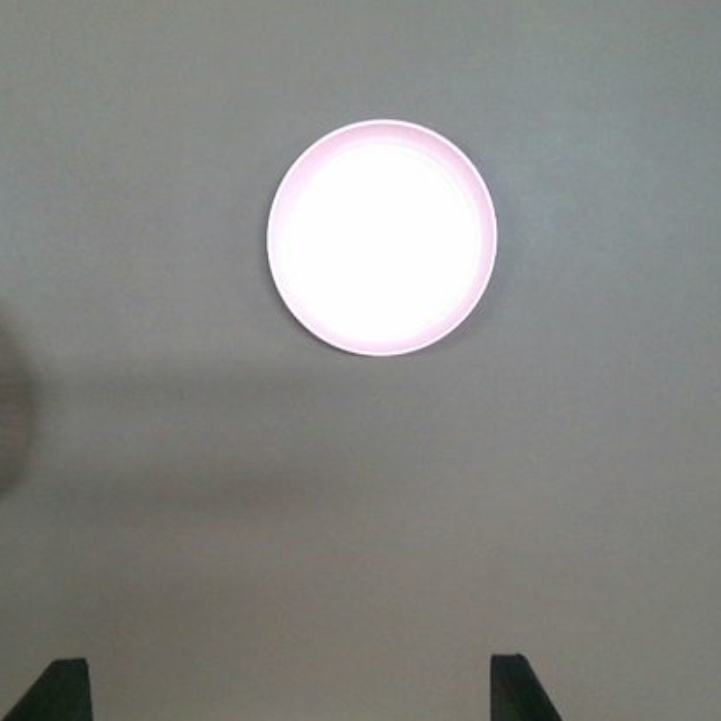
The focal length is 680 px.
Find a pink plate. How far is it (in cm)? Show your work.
Location: (379, 216)
Endpoints: (299, 320), (464, 155)
Apparent size = sqrt((464 - 299)^2 + (320 - 155)^2) = 233 px
True size ≈ 19.7 cm
Distance from the camera = focal length * true size / apparent size = 680 * 19.7 / 233 = 57.5 cm
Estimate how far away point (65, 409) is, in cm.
64.0
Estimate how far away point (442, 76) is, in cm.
57.2
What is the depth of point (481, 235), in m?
0.583
